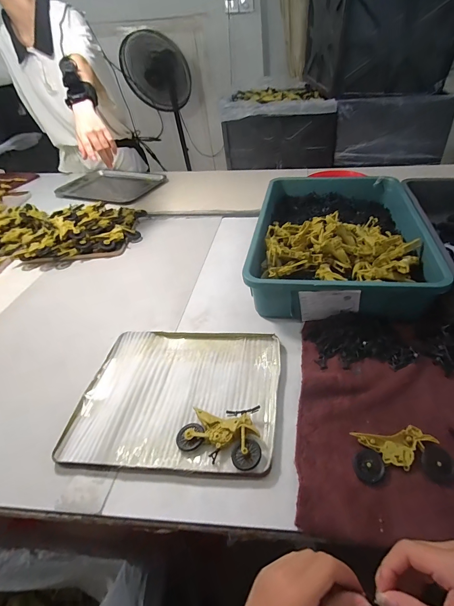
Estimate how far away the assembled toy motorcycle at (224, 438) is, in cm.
42.2
